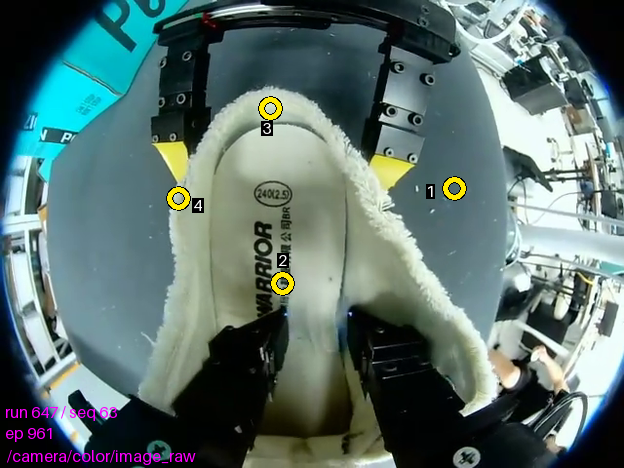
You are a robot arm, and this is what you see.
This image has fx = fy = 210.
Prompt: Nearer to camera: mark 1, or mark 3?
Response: Mark 3 sits closer.

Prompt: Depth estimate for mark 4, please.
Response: About 6.6 centimetres from the camera.

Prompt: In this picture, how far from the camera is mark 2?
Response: 9.8 centimetres from the camera.

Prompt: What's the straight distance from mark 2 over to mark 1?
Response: It comes to 13.4 centimetres.

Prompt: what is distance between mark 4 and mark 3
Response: Just about 5.4 centimetres.

